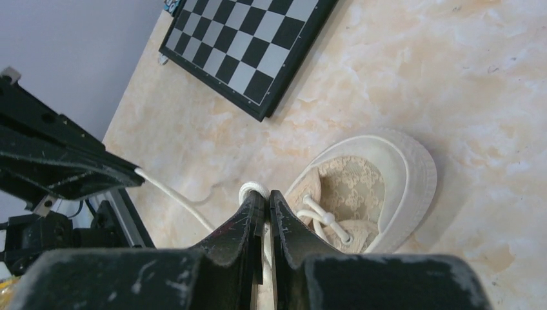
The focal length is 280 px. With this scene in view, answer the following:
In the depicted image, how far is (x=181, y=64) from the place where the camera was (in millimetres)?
454

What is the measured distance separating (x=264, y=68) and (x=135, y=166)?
0.19 m

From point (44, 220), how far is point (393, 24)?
1.740ft

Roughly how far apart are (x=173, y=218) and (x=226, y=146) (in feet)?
0.47

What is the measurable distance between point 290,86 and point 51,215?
0.41 meters

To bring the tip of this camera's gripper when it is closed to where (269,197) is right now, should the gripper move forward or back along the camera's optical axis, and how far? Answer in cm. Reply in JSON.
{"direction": "back", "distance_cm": 2.1}

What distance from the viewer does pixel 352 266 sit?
3.2 cm

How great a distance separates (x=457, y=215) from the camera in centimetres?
21.1

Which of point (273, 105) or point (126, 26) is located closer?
point (273, 105)

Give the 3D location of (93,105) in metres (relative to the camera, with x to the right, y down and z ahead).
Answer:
(-0.424, -0.121, 0.650)

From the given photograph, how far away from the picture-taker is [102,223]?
1.739 feet

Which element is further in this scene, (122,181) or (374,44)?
(374,44)

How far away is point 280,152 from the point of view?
1.066 feet

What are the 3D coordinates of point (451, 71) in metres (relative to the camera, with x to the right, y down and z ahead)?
(0.150, -0.072, 0.232)

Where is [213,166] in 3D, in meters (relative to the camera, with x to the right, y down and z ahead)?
(-0.085, 0.013, 0.392)

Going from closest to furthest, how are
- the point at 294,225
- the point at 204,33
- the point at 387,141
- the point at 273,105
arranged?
the point at 294,225, the point at 387,141, the point at 273,105, the point at 204,33

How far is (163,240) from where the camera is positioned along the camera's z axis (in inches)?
16.83

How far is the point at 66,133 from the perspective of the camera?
210 millimetres

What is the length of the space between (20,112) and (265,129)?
0.23m

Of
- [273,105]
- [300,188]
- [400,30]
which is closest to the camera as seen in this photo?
[300,188]

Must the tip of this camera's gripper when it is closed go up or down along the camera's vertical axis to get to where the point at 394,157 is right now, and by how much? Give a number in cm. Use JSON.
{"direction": "up", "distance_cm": 2.0}

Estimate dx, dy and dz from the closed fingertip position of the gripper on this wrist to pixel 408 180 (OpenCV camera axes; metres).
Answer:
(0.098, -0.004, 0.044)

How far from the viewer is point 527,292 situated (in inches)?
7.10

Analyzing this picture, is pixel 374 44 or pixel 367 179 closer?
pixel 367 179

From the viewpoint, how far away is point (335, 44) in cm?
30.8

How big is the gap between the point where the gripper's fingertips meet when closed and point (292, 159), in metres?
0.17

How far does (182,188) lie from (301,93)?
234 mm
